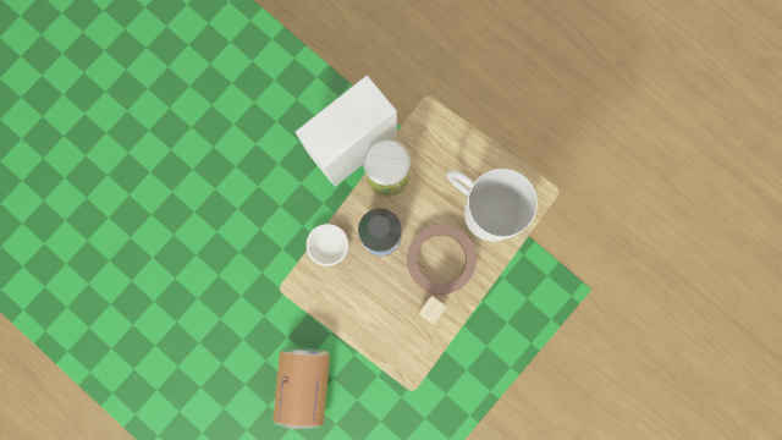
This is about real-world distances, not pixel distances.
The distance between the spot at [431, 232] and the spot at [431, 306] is 12 centimetres.
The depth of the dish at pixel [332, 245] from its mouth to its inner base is 2 centimetres.
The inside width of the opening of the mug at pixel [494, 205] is 9 centimetres.
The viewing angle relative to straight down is 7 deg.
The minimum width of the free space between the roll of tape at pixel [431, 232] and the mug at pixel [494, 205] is 1 centimetre.
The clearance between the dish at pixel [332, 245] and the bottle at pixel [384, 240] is 2 centimetres.
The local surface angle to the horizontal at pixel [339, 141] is 0 deg.
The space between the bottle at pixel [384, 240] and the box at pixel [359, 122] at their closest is 8 centimetres.
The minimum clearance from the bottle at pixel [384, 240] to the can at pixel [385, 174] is 3 centimetres.
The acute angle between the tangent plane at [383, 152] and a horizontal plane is 0 deg.
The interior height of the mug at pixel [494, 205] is 12 centimetres.
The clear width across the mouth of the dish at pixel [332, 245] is 6 centimetres.
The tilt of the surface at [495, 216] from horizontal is 0 deg.
